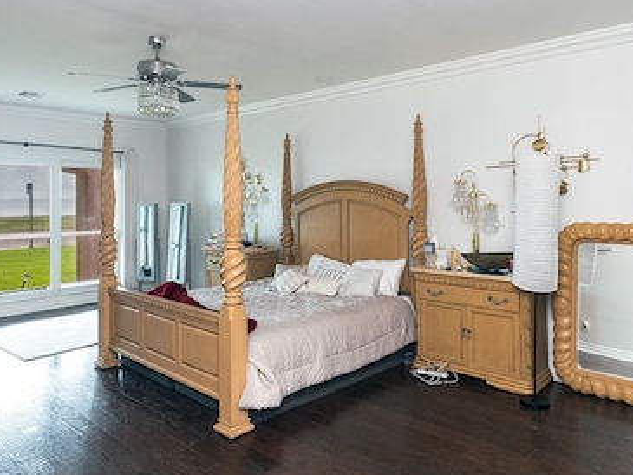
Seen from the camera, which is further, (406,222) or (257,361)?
(406,222)

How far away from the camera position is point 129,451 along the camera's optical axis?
3282 mm

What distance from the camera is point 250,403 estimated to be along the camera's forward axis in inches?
139

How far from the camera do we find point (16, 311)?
7.01 metres

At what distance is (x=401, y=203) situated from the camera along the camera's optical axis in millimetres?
5288

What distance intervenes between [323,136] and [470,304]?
2.69 meters

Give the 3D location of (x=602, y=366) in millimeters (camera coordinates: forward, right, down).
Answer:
(4243, 2228, 992)

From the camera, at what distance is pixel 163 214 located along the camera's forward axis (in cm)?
850

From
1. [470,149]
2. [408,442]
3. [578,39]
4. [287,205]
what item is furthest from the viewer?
[287,205]

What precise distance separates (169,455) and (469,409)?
6.97 ft

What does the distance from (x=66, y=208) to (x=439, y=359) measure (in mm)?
5707

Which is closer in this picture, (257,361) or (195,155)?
(257,361)

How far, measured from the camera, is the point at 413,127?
5246mm

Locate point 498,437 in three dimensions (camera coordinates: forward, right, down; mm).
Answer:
(3502, 1164, 1272)

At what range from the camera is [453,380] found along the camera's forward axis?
455 cm

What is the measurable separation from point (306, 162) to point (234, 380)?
11.1ft

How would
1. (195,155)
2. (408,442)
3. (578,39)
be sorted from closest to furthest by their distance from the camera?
(408,442) → (578,39) → (195,155)

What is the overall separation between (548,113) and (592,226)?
3.30 feet

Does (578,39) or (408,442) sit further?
(578,39)

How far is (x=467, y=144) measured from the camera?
4893mm

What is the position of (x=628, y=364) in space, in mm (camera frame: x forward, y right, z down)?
(4178, 2391, 962)

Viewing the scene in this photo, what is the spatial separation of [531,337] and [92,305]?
6.03 meters

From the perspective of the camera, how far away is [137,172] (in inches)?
320
